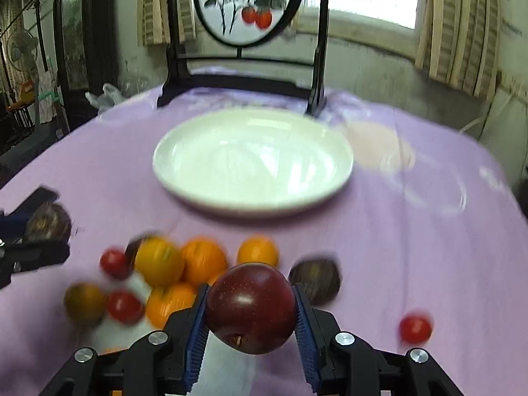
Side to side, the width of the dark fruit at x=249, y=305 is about 38 mm.
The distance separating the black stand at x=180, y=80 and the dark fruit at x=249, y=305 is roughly 618 mm.
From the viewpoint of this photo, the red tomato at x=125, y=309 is 175 mm away.
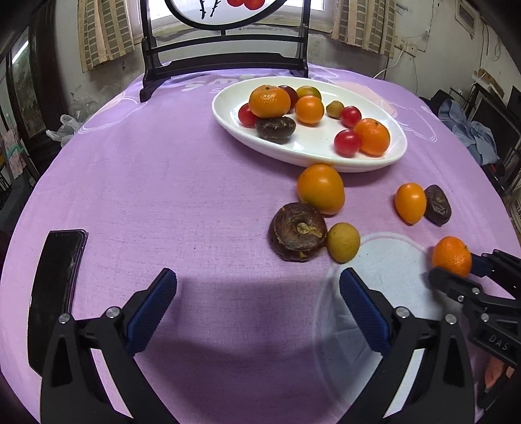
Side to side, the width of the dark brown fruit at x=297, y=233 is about 39 mm.
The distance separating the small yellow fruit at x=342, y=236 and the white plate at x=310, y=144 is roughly 122 mm.
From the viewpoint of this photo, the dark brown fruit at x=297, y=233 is 131 mm away.
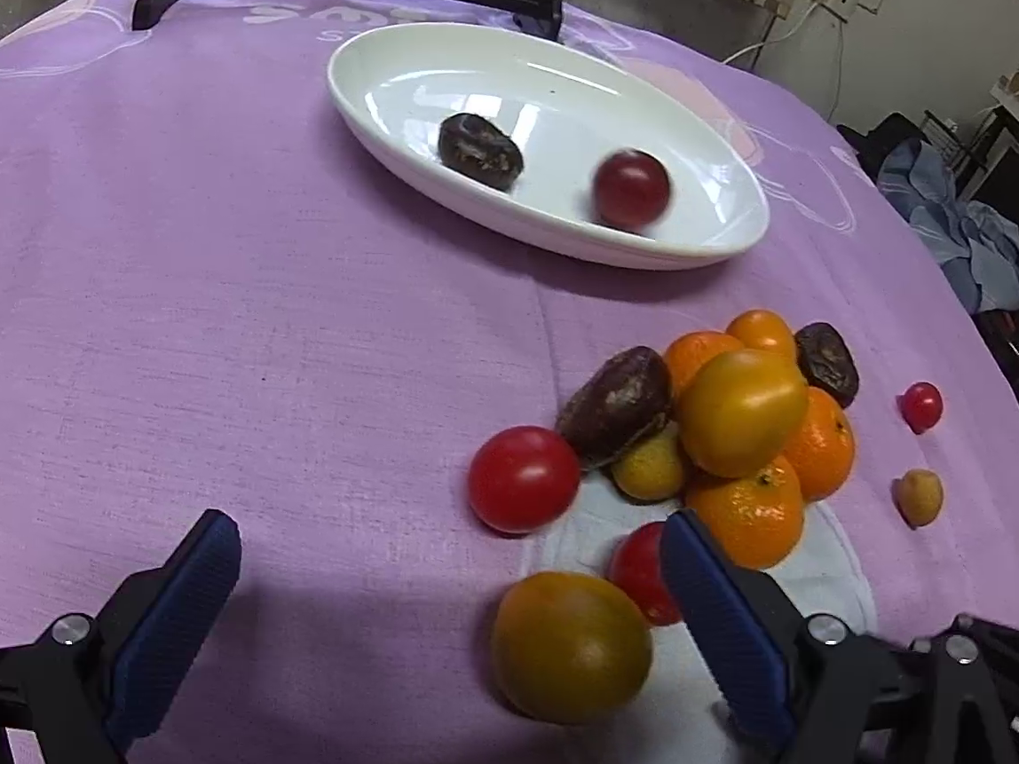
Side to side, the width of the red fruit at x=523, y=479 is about 32 mm.
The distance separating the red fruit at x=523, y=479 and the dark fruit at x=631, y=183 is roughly 157 mm.
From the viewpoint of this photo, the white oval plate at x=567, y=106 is 336 mm away.
